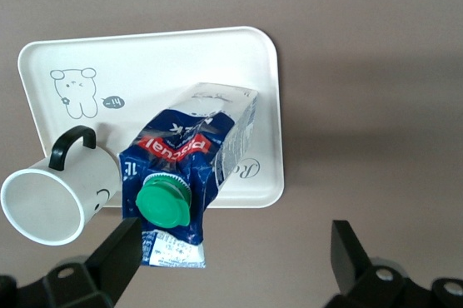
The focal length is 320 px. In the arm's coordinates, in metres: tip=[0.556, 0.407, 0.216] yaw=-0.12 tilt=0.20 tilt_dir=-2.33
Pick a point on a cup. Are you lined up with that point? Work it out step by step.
Cup: at (54, 197)
Spot straight below the gripper: (272, 112)
Gap right in the image ≈ -0.262 m
Gap up in the image ≈ -0.102 m
Image right, in the arm's axes = (cos(yaw), sin(yaw)) = (cos(-0.12), sin(-0.12)) = (0.993, -0.120)
Image up, in the arm's axes = (-sin(yaw), cos(yaw)) = (0.120, 0.993)
Move = gap right × image right + gap up × image up = -0.262 × (0.993, -0.120) + (-0.102) × (0.120, 0.993) = (-0.272, -0.070) m
Goal = tip + move = (0.556, 0.407) + (-0.272, -0.070) = (0.284, 0.337) m
Length of the move = √((-0.272)² + (-0.070)²) = 0.281 m
Lined up (within 0.02 m)? 0.281 ≥ 0.02, so no
